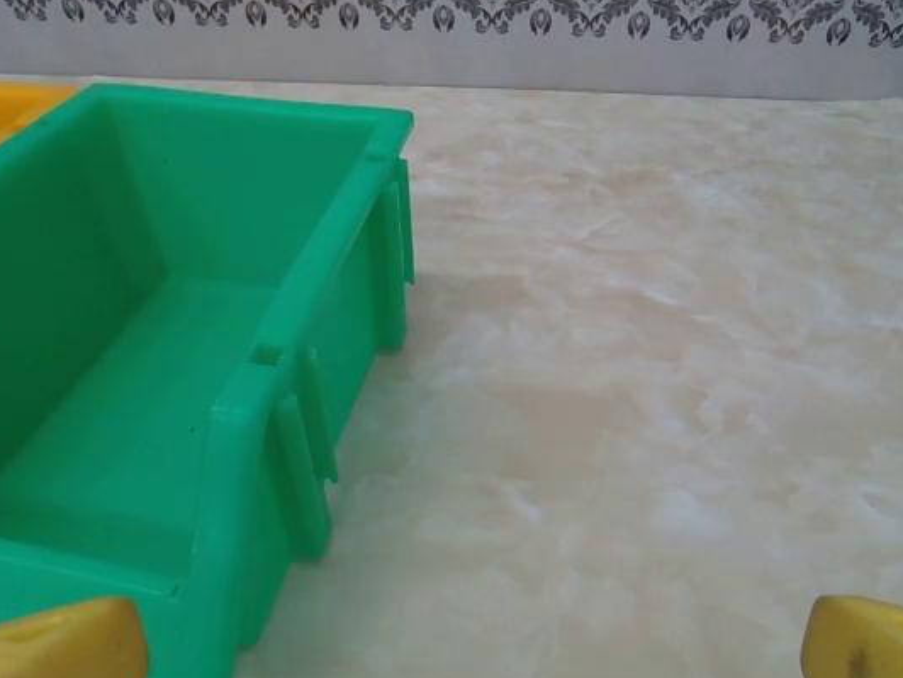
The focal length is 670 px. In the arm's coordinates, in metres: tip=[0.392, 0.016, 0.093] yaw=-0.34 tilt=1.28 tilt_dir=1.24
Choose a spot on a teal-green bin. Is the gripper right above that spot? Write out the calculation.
Teal-green bin: pixel (170, 271)
Spot straight below the gripper: below the image
Error right in the image ≈ -0.129 m
Error up in the image ≈ 0.193 m
Image right, in the arm's axes = (cos(yaw), sin(yaw)) = (cos(-0.34), sin(-0.34)) = (0.943, -0.333)
Image up, in the arm's axes = (-sin(yaw), cos(yaw)) = (0.333, 0.943)
Move = error right * image right + error up * image up = -0.129 * (0.943, -0.333) + 0.193 * (0.333, 0.943) = (-0.057, 0.225) m
Goal = tip + move = (0.392, 0.016) + (-0.057, 0.225) = (0.335, 0.241) m
Length of the move = sqrt((-0.057)^2 + 0.225^2) = 0.232 m
Lined up (within 0.02 m)? 0.232 >= 0.02, so no
